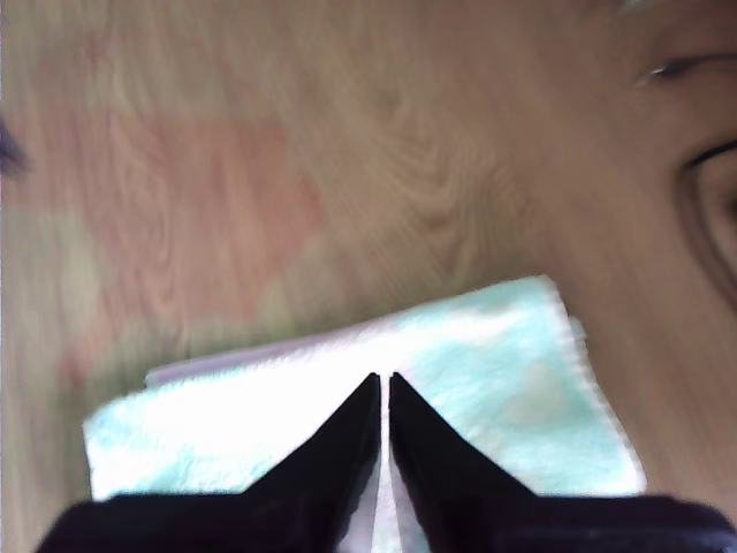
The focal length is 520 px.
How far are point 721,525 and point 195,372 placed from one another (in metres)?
0.27

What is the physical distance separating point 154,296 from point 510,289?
0.20 meters

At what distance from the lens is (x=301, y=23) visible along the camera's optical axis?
36.0 centimetres

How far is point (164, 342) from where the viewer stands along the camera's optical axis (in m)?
0.29

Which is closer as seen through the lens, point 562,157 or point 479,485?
point 479,485

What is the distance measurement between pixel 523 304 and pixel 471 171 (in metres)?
0.09

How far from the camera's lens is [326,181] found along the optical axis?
0.32 metres

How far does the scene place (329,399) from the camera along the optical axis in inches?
10.77

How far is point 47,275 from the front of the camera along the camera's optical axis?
30.5 centimetres

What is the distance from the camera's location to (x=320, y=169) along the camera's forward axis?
12.69 inches

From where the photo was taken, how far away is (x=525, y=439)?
259 millimetres

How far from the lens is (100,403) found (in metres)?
0.28

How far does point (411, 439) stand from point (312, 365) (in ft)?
0.62

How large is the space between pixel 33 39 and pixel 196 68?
12.3 cm

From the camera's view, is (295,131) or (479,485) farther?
(295,131)

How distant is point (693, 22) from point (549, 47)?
0.10 metres

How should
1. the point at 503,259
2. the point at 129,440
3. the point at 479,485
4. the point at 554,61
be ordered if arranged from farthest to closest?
1. the point at 554,61
2. the point at 503,259
3. the point at 129,440
4. the point at 479,485

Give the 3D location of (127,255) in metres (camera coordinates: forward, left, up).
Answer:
(0.308, 0.147, 0.014)

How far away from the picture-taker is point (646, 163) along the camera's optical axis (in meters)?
0.32

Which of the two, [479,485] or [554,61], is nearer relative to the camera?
[479,485]

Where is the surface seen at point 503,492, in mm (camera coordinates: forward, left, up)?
(76, -19, -31)

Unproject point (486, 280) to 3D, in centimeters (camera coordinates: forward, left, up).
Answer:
(29.6, -6.3, -0.1)

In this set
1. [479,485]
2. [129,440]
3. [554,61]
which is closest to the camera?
[479,485]
